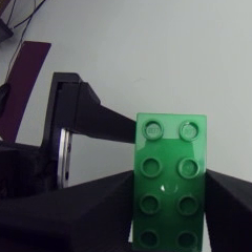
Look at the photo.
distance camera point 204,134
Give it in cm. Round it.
10
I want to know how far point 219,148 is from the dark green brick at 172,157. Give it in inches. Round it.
10
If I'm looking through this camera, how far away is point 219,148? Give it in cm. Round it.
32
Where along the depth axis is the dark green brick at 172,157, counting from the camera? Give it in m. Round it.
0.10
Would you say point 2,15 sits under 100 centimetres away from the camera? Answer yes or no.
No.
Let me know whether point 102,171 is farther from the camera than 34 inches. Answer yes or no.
No.
